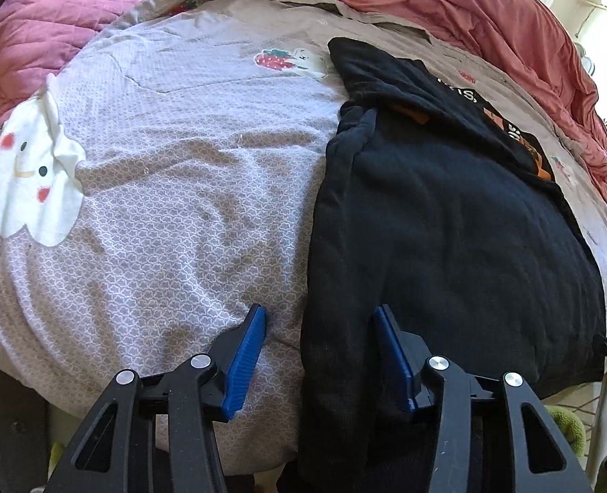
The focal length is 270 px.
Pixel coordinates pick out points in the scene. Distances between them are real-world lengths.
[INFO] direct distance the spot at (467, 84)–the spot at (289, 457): 58.9 cm
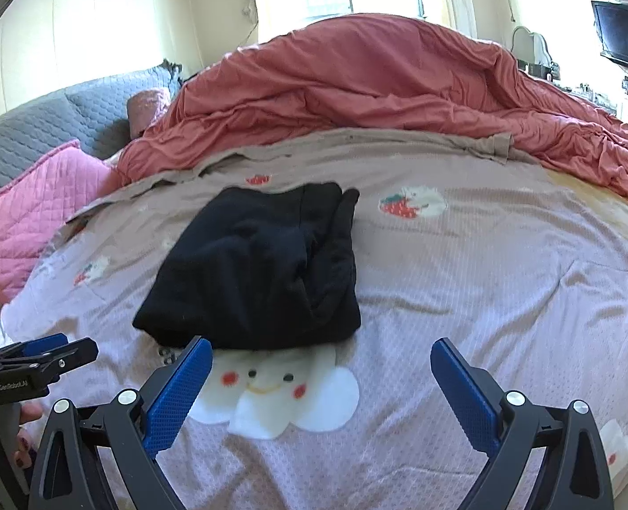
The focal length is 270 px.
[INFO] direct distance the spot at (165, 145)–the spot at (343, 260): 70.3 cm
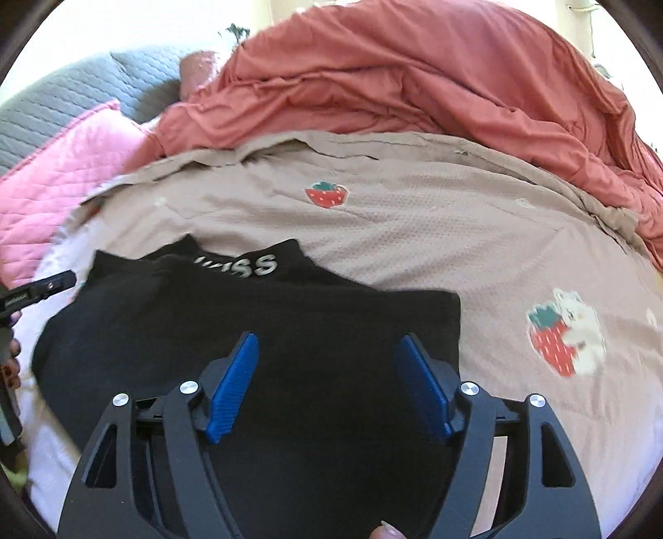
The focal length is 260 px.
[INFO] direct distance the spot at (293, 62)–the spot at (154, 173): 36.6 cm
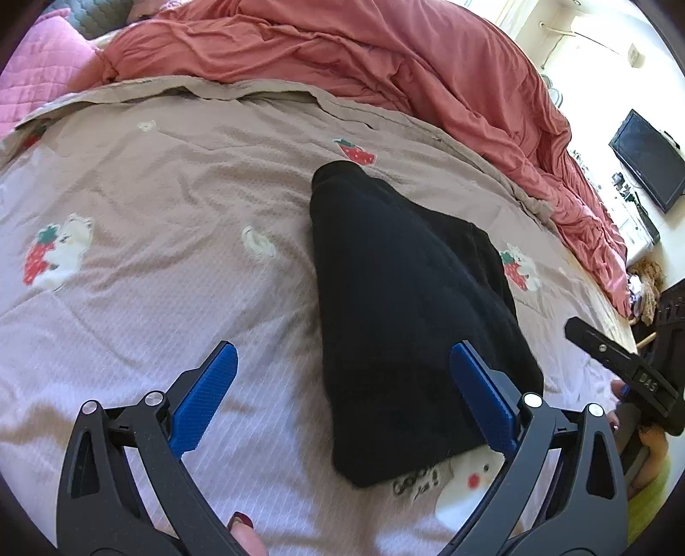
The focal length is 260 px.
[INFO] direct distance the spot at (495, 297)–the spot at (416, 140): 36.8 cm
